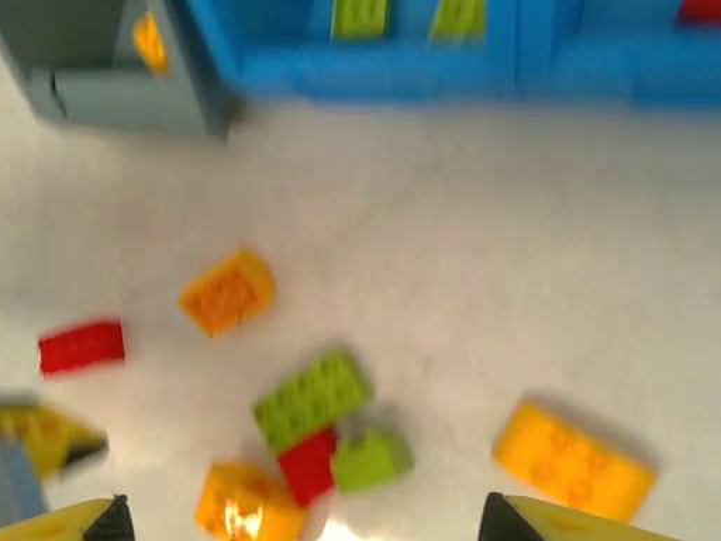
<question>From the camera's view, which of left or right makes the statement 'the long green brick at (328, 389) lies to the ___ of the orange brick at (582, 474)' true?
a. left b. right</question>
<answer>a</answer>
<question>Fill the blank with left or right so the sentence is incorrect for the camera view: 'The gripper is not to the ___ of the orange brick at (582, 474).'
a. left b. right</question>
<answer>a</answer>
